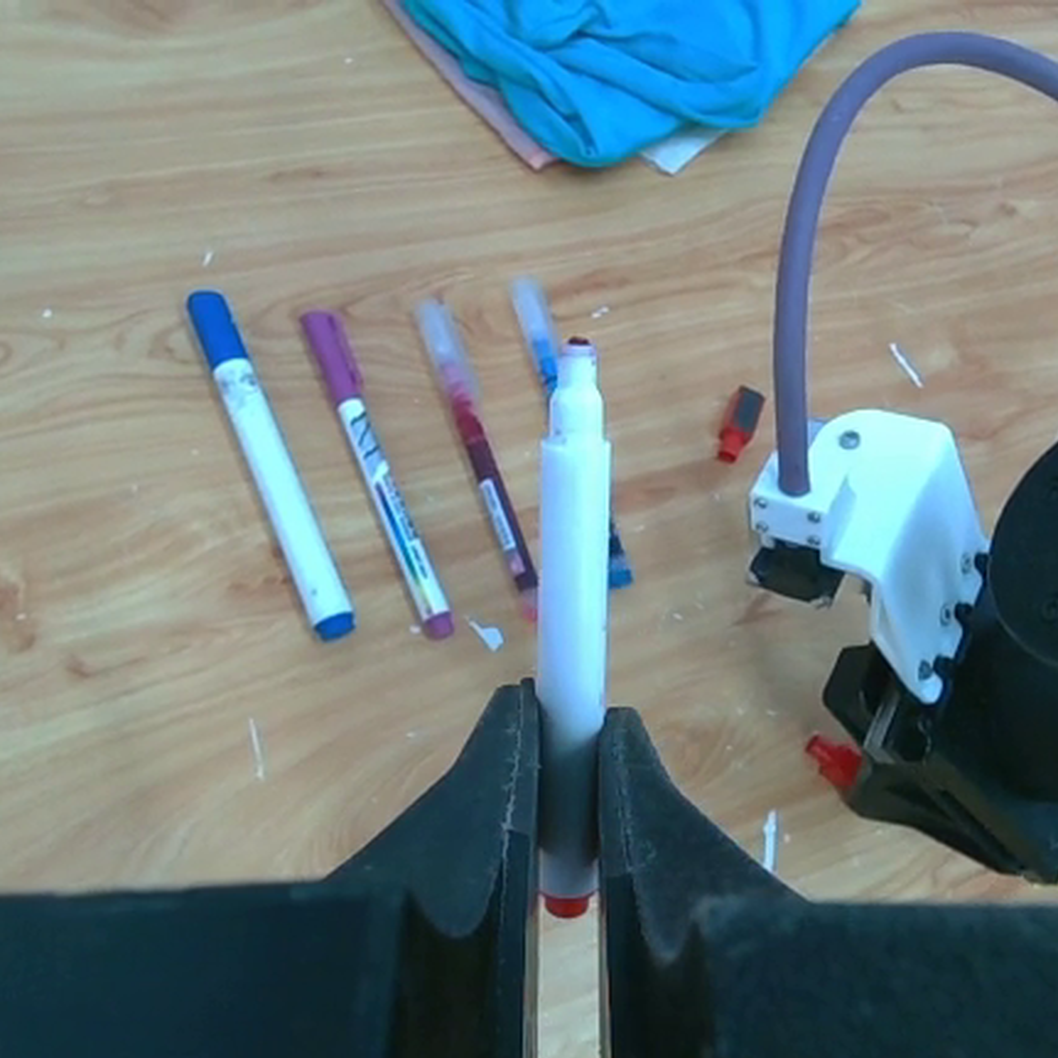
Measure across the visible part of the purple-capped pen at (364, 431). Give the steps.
Actual size ≈ 13.9 cm
Edge pixels: (316, 312), (446, 635)
Size in pixels = √((446 − 316)² + (635 − 312)²) = 348 px
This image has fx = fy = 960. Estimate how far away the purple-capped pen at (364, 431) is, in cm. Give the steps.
Depth = focal length × actual size / size in pixels = 960 × 13.9 / 348 = 38.3 cm
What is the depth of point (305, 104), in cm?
41.9
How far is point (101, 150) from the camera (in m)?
0.386
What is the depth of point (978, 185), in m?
0.521
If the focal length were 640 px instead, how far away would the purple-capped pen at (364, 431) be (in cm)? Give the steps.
Depth = focal length × actual size / size in pixels = 640 × 13.9 / 348 = 25.6 cm
